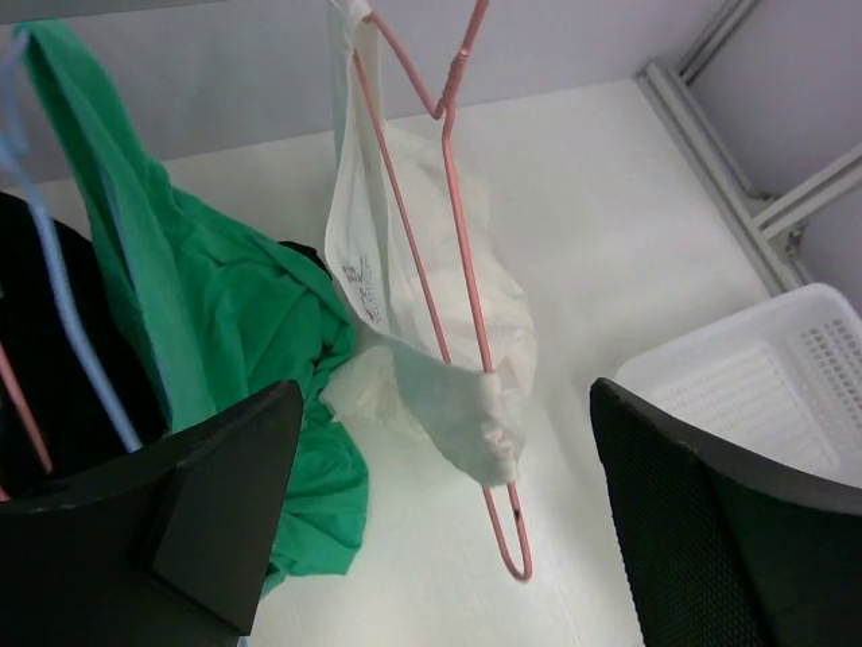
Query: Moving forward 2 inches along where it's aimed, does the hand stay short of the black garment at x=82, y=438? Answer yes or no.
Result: Yes
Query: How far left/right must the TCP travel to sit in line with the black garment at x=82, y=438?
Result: Left by 22.3 centimeters
